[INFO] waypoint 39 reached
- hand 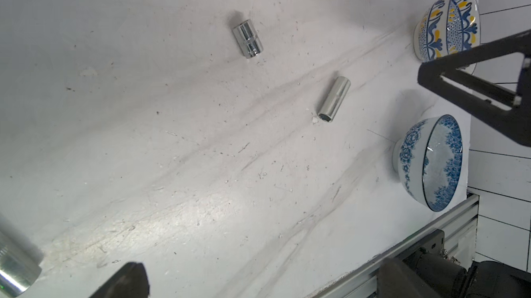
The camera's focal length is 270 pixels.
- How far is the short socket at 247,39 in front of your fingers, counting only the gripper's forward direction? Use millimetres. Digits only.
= 168
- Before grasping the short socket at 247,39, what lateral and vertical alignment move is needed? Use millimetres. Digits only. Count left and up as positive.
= 2, 40
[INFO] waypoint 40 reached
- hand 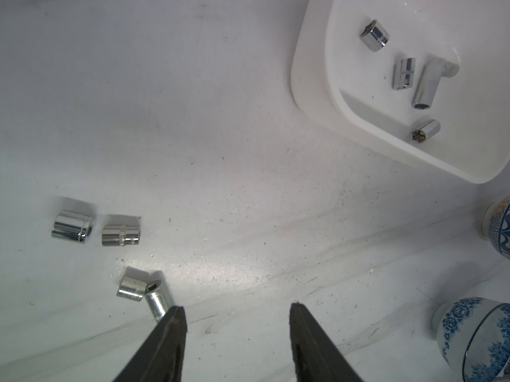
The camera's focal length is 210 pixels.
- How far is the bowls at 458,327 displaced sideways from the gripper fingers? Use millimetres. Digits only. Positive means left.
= -315
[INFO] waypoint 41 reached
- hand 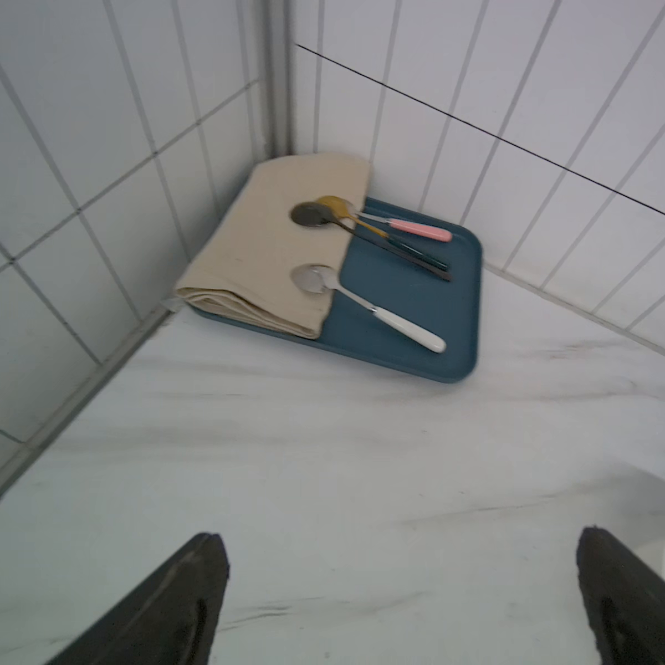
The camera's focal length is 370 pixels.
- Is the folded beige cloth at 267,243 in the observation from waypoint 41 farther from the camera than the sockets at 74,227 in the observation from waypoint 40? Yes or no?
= yes
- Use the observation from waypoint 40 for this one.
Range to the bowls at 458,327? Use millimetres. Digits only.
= 292
